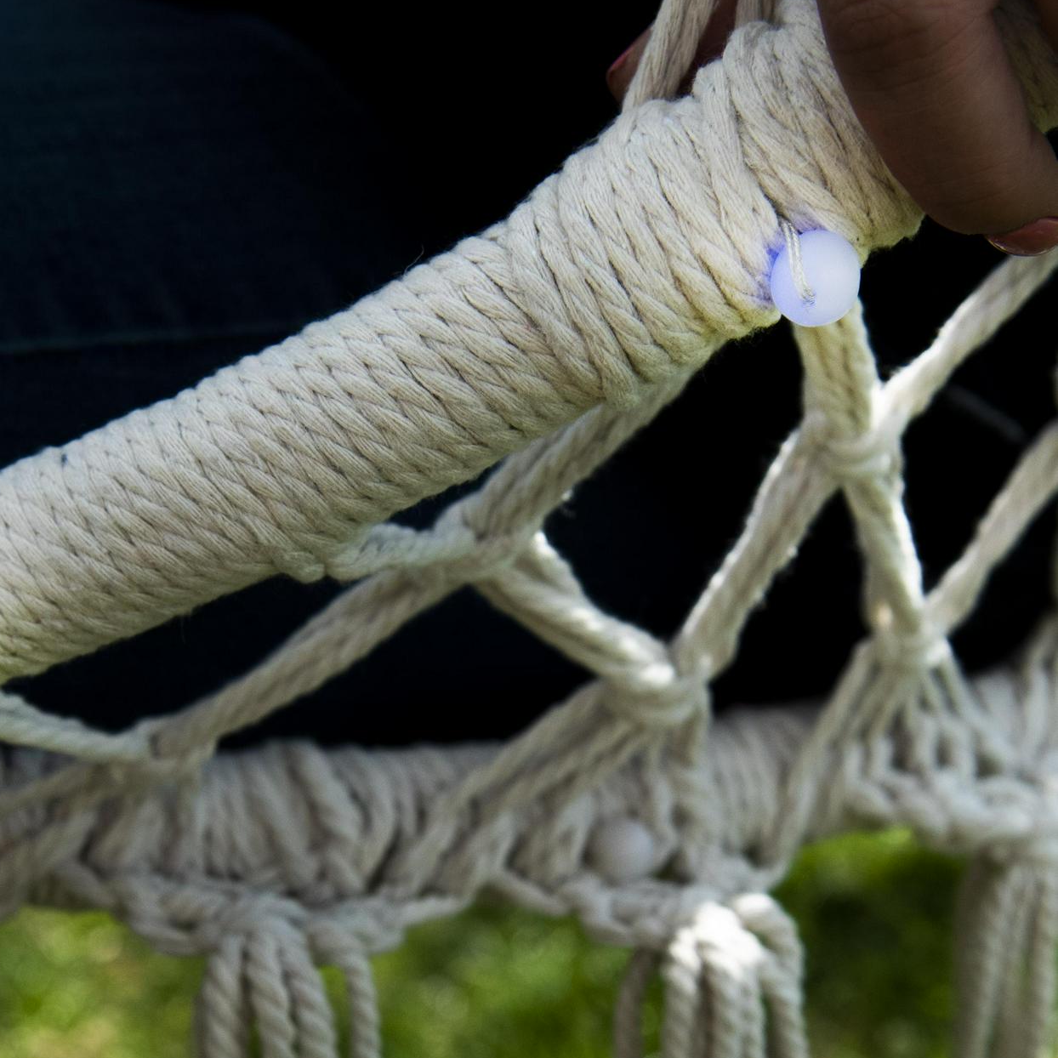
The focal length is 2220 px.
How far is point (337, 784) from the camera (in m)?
0.487
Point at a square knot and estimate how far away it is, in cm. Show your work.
Pixel: (657, 695)
Edge pixels: (609, 689), (710, 700)
Span in pixels = √((710 - 609)² + (700 - 689)²) = 102 px
Actual span ≈ 2.2 cm
Distance = focal length · actual span / span in pixels = 2220 · 2.2 / 102 = 47.9 cm
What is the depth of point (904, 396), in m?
0.441
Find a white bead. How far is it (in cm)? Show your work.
Pixel: (820, 276)
Edge pixels: (793, 321), (841, 237)
Span in pixels = √((841 - 793)² + (321 - 237)²) = 97 px
Actual span ≈ 1.5 cm
Distance = focal length · actual span / span in pixels = 2220 · 1.5 / 97 = 34.3 cm
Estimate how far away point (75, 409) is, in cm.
47.9
